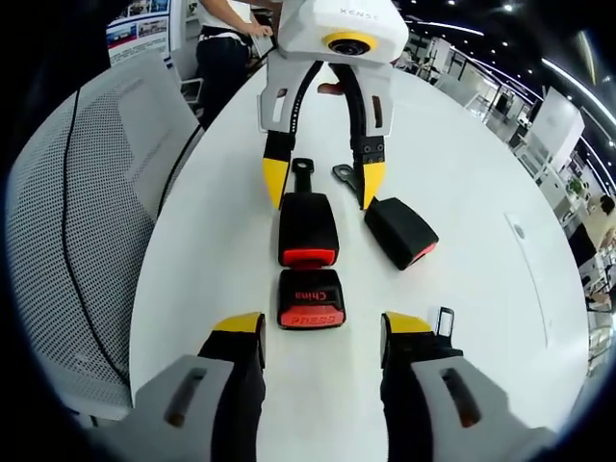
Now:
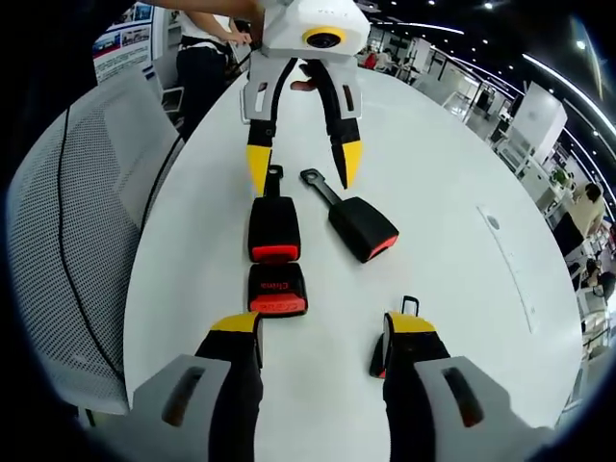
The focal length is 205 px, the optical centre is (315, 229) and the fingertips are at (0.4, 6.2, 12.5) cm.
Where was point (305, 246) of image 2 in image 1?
[342, 249]
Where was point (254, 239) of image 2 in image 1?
[285, 240]
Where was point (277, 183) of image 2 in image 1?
[308, 178]
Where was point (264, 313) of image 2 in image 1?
[296, 326]
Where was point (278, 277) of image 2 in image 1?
[314, 286]
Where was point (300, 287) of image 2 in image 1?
[338, 297]
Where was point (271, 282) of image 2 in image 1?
[307, 292]
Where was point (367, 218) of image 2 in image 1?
[405, 222]
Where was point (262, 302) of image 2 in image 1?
[295, 314]
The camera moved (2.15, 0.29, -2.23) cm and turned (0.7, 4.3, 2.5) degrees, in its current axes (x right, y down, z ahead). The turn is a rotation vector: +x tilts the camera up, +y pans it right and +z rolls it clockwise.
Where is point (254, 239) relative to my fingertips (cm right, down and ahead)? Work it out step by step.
In image 1: (285, 240)
Lens distortion: too large to triangulate
Depth by eye ≈ 18.4 cm
Right of the camera ≈ -5.7 cm
Down from the camera ≈ 0.9 cm
From the fingertips = (right, down, depth) - fingertips = (-5.7, 0.9, 18.4) - (0.4, 6.2, 12.5) = (-6.1, -5.3, 5.9) cm
Is that point where the fingertips would close? no
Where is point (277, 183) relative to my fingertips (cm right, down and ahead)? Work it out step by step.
In image 1: (308, 178)
Lens distortion: too large to triangulate
Depth by eye ≈ 26.8 cm
Right of the camera ≈ -5.1 cm
Down from the camera ≈ -6.2 cm
From the fingertips = (right, down, depth) - fingertips = (-5.1, -6.2, 26.8) - (0.4, 6.2, 12.5) = (-5.5, -12.4, 14.3) cm
Is that point where the fingertips would close? no
